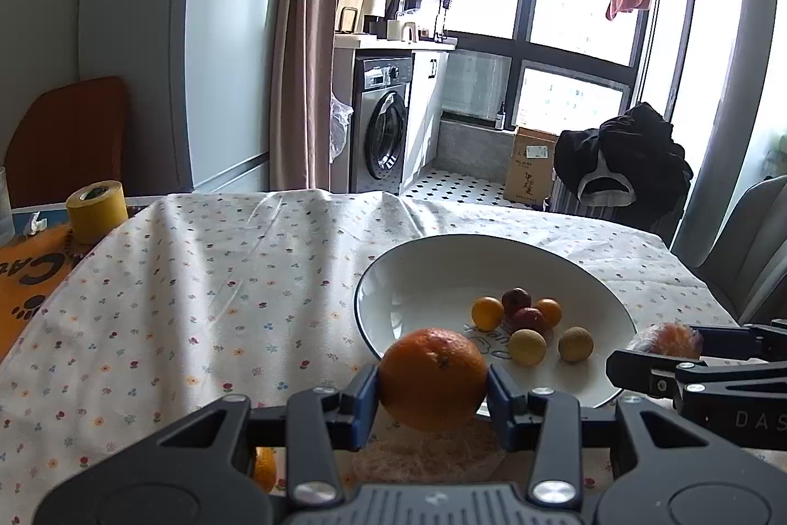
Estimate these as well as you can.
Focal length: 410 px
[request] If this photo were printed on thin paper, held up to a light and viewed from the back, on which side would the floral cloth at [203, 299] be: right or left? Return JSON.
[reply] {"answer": "right"}
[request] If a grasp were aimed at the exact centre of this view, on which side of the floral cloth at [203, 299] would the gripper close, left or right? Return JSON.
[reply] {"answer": "right"}
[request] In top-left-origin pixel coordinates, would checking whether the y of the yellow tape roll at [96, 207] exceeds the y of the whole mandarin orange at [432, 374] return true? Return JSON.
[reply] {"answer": "no"}
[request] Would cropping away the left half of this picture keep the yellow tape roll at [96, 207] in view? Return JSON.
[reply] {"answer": "no"}
